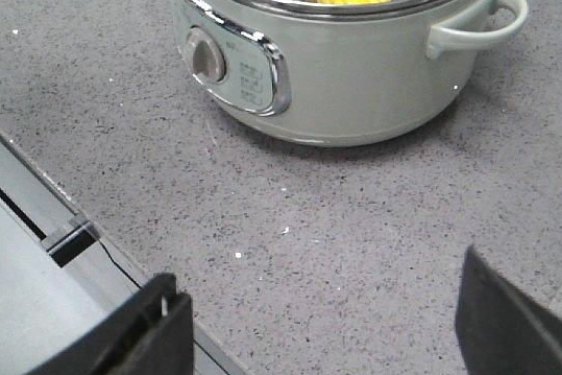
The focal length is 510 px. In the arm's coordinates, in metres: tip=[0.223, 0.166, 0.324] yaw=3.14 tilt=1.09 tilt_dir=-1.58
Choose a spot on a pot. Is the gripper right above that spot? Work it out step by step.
Pot: at (309, 72)
Where the gripper would land: below the picture
Offset right in the picture: about -0.003 m
Offset up in the picture: about 0.212 m
Picture right, in the arm's axes = (cos(yaw), sin(yaw)) = (cos(3.14), sin(3.14)) = (-1.000, 0.002)
Picture up, in the arm's axes = (-sin(yaw), cos(yaw)) = (-0.002, -1.000)
Move = offset right * picture right + offset up * picture up = -0.003 * (-1.000, 0.002) + 0.212 * (-0.002, -1.000) = (0.003, -0.212) m
Goal = tip + move = (0.223, 0.166) + (0.003, -0.212) = (0.226, -0.046) m
Distance to move = sqrt(0.003^2 + (-0.212)^2) = 0.212 m
Lined up (within 0.02 m)? 0.212 >= 0.02, so no
